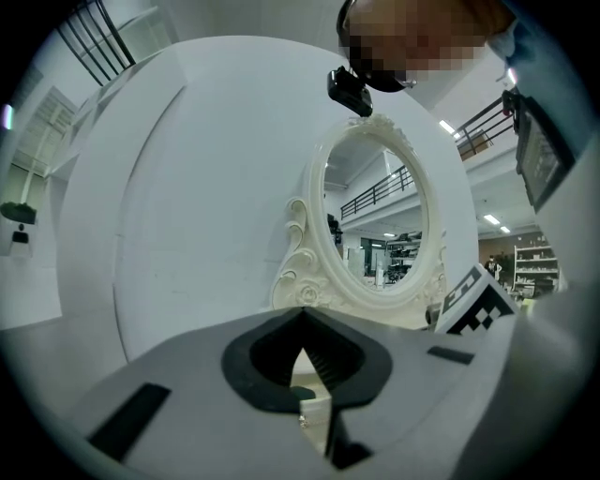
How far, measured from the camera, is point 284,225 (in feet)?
1.300

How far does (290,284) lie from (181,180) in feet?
1.630

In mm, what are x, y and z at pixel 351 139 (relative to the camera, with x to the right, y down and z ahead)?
(162, -323, 385)

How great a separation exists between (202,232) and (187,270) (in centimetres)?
13.0

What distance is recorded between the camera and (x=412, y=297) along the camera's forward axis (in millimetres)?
369

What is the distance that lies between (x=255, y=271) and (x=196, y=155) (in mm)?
452

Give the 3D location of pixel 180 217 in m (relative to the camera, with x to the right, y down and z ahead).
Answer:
(-0.388, -0.070, 0.375)

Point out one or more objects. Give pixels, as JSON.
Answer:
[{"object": "ornate oval mirror", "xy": [375, 224]}]

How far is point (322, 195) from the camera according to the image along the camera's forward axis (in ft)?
1.143

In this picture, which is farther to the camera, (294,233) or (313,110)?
(313,110)

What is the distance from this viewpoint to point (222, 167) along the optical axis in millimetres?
387

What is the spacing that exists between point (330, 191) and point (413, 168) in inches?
15.90

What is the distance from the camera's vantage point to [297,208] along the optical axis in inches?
13.71

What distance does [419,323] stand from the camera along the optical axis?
377 millimetres

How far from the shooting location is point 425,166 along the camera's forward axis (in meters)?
0.417

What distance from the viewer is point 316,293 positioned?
1.120 feet

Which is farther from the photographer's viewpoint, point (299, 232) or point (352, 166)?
point (352, 166)
